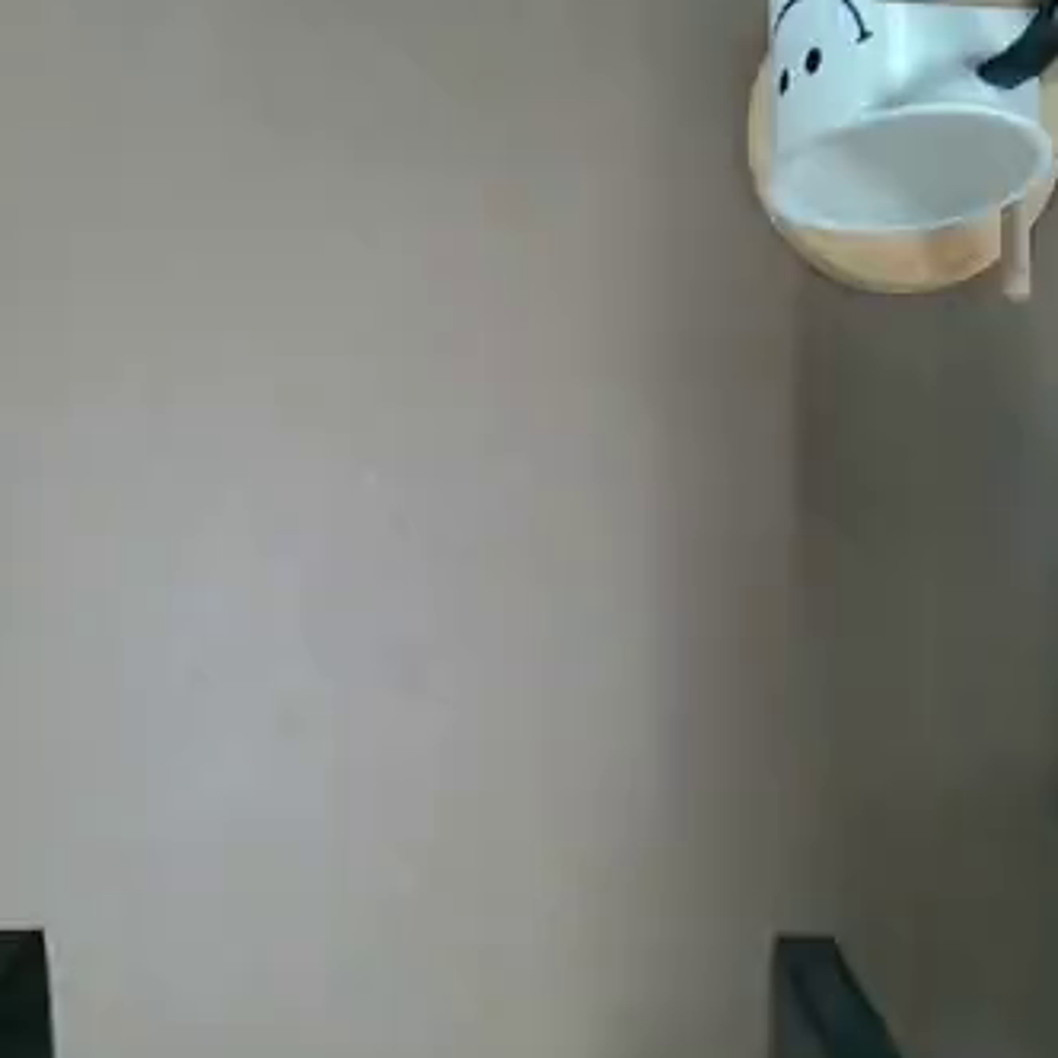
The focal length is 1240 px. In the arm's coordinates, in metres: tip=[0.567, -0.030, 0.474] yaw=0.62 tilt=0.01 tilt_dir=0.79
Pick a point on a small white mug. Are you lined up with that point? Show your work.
Small white mug: pixel (913, 58)
Spot straight below the gripper: (473, 536)
Offset right in the picture ~ 0.145 m
Offset up in the picture ~ 0.177 m
Picture right, in the arm's axes = (cos(yaw), sin(yaw)) = (cos(0.62), sin(0.62)) = (0.814, 0.581)
Picture up, in the arm's axes = (-sin(yaw), cos(yaw)) = (-0.581, 0.814)
Move = offset right * picture right + offset up * picture up = 0.145 * (0.814, 0.581) + 0.177 * (-0.581, 0.814) = (0.015, 0.228) m
Goal = tip + move = (0.567, -0.030) + (0.015, 0.228) = (0.582, 0.198) m
Distance to move = sqrt(0.015**2 + 0.228**2) = 0.228 m
Lined up (within 0.02 m)? 0.228 >= 0.02, so no
